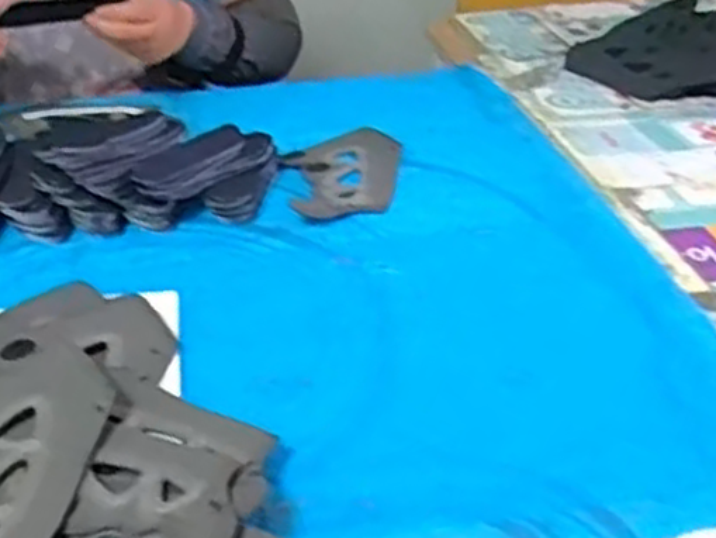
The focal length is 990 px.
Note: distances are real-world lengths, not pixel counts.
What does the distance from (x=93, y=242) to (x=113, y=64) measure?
472 millimetres

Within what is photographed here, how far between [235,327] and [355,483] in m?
0.19

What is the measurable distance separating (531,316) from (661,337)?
0.09 m

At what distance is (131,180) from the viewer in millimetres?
888

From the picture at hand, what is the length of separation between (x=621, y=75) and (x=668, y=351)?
0.61 m

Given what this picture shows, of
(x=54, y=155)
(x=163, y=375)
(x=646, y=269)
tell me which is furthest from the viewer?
(x=54, y=155)

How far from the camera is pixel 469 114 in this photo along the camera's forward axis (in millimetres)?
1105

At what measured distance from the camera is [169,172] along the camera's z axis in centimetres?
91.0

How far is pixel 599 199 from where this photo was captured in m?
0.92

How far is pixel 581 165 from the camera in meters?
0.99

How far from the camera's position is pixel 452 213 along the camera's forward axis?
35.75 inches

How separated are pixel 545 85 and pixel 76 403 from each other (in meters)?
0.80

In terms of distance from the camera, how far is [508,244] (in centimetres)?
85.1

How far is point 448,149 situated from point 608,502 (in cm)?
51.8

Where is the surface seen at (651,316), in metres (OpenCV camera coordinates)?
(0.215, 0.035, 0.734)

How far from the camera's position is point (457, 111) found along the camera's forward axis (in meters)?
1.11

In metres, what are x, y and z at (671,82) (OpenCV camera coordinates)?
(0.370, -0.220, 1.182)

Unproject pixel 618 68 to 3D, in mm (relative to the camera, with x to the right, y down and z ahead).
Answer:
(318, -245, 1224)

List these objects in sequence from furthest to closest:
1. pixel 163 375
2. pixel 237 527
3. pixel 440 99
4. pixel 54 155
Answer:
pixel 440 99
pixel 54 155
pixel 163 375
pixel 237 527

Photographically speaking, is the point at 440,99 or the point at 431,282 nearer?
the point at 431,282

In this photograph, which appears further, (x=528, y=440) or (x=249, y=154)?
(x=249, y=154)

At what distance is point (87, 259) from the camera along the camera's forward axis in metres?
0.85
